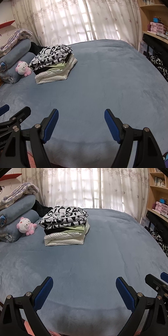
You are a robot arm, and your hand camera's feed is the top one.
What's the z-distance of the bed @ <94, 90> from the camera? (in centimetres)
Estimated at 40.5 cm.
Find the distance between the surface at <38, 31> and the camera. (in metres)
It's 1.081 m away.
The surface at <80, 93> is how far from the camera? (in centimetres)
Estimated at 40.7 cm.
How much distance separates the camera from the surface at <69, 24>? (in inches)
Its depth is about 42.3 in.
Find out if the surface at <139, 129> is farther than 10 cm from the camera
Yes.
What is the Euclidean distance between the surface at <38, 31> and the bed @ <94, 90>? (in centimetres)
154.8 cm
